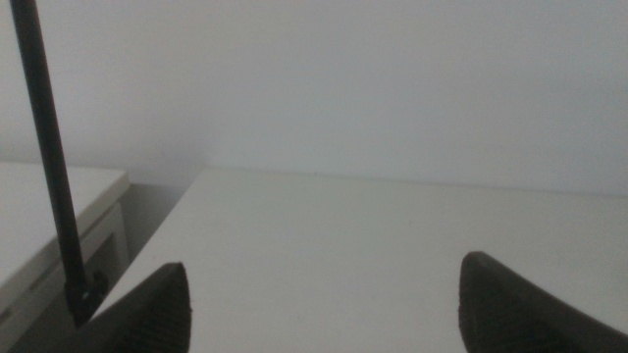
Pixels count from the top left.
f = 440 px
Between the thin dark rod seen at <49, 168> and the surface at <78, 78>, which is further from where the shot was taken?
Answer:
The surface at <78, 78>
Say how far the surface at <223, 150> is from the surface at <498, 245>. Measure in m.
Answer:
0.394 m
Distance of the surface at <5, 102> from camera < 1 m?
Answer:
Yes
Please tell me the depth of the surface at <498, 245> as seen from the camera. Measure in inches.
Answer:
20.0 in
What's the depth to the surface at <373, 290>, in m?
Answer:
0.424 m
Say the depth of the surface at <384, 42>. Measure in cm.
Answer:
57.4 cm
